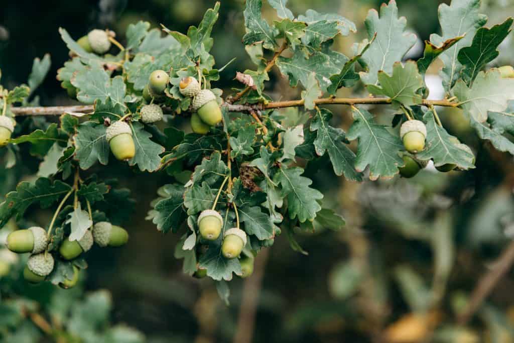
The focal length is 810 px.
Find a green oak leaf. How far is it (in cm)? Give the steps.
Position in the image: (375, 146)
Opposite edges: (353, 107), (391, 177)
Apparent span = sqrt((391 - 353)**2 + (177 - 107)**2) = 80 px
True span ~ 5.4 cm
Distance from the camera = focal length * true span / apparent span = 810 * 5.4 / 80 = 54.7 cm
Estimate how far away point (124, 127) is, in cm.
53.5
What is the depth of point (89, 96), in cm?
58.5
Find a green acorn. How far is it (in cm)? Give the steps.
Position in the image: (27, 240)
Opposite edges: (7, 242), (47, 238)
Apparent span = sqrt((47 - 7)**2 + (242 - 238)**2) = 40 px
True span ~ 2.8 cm
Distance from the camera = focal length * true span / apparent span = 810 * 2.8 / 40 = 56.7 cm
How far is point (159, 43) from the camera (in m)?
0.691
